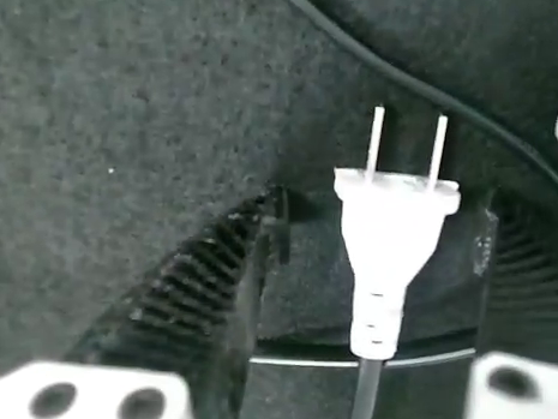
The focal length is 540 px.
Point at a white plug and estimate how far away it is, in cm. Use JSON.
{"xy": [394, 213], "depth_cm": 11.0}
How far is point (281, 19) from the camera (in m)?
0.105
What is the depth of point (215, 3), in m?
0.103
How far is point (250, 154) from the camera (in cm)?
11.5
